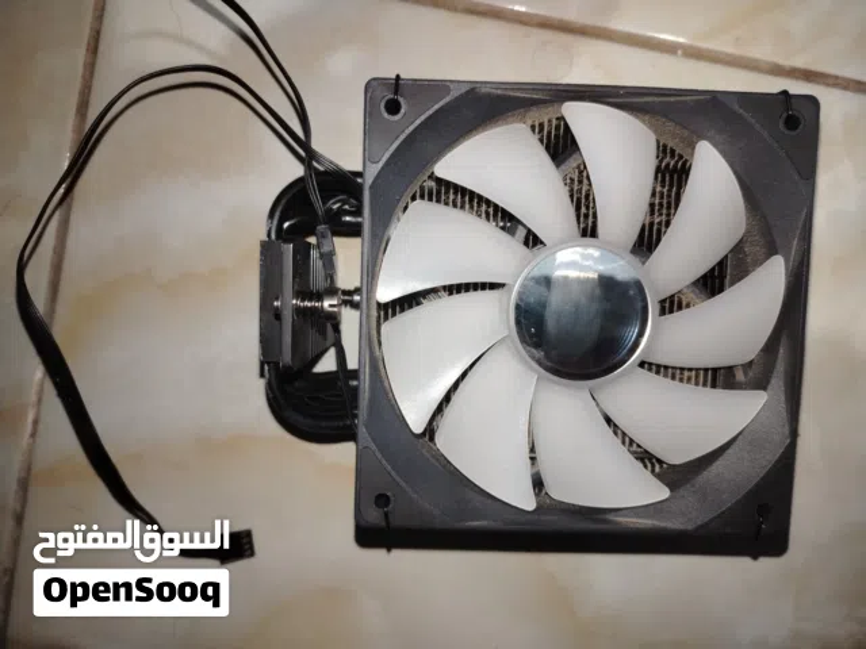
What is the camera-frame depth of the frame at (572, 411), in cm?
17.4
